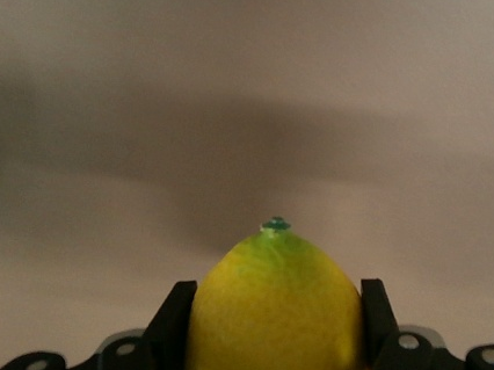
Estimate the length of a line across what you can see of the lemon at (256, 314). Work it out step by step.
True size ≈ 4.9 cm
Edge pixels: (191, 314), (361, 314)
Size in pixels = 361 - 191 = 170 px
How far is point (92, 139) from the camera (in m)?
0.235
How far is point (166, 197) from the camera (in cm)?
24.9
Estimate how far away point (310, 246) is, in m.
0.141
